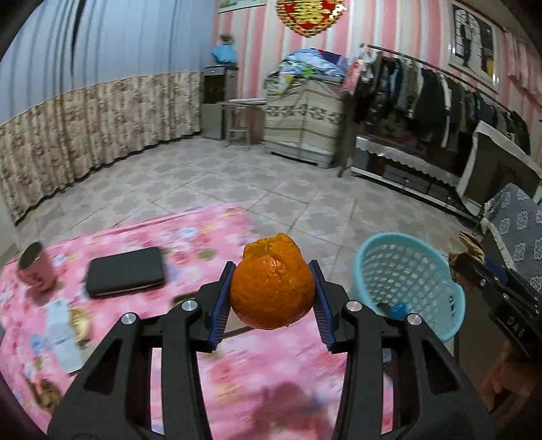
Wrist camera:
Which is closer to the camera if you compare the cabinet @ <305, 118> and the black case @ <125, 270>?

The black case.

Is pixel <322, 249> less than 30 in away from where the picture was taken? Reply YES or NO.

NO.

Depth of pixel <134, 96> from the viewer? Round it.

169 cm.

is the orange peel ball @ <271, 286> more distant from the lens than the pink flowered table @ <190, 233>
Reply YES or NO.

NO.

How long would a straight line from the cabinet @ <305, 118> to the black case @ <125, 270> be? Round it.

192 cm.

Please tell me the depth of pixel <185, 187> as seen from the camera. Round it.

146 cm.

